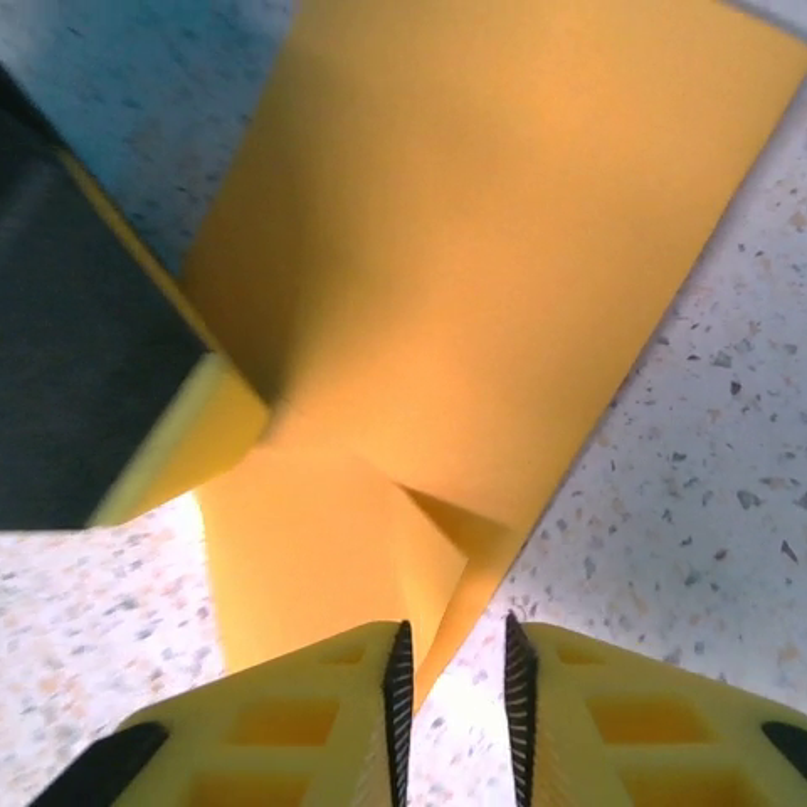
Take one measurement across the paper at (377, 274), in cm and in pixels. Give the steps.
True size ≈ 9.7 cm
Edge pixels: (224, 184), (605, 410)
Apparent size = √((605 - 224)² + (410 - 184)²) = 443 px
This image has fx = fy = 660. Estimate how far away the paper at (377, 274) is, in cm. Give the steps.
Depth = focal length × true size / apparent size = 660 × 9.7 / 443 = 14.5 cm
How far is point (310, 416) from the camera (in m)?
0.144
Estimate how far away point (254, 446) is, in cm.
14.7
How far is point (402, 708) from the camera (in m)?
0.080
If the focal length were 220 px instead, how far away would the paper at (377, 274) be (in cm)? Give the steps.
Depth = focal length × true size / apparent size = 220 × 9.7 / 443 = 4.8 cm
